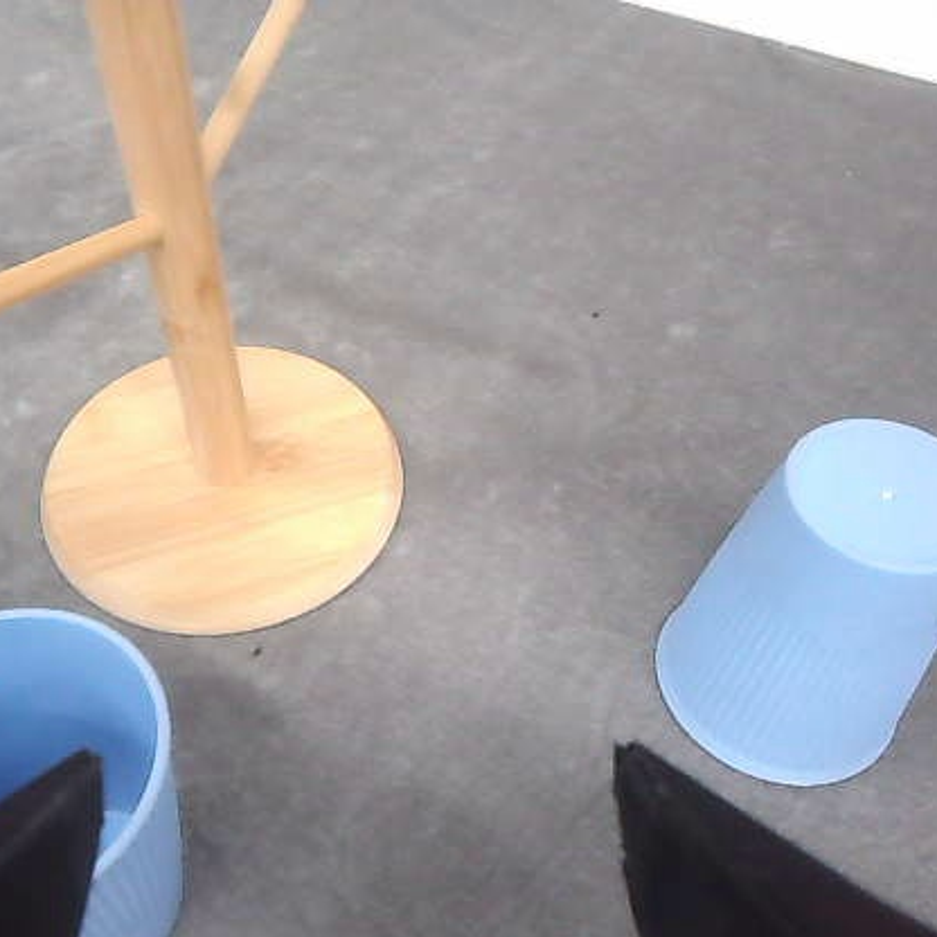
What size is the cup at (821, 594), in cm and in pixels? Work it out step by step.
Real size ≈ 12.8 cm
Endpoints: (734, 767), (908, 426)
Apparent size = sqrt((908 - 734)^2 + (767 - 426)^2) = 383 px
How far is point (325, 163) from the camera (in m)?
0.576
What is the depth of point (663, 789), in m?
0.111
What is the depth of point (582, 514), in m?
0.424
